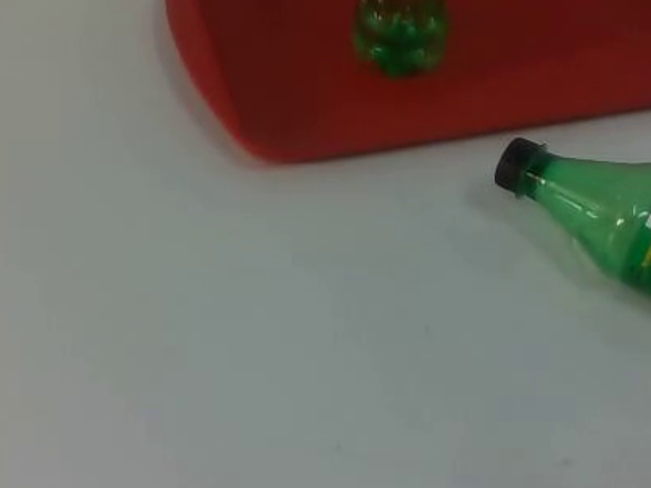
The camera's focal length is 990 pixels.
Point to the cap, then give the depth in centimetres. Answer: 518,165, 54.2 centimeters
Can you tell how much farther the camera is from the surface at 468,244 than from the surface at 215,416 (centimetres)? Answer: 8.5 centimeters
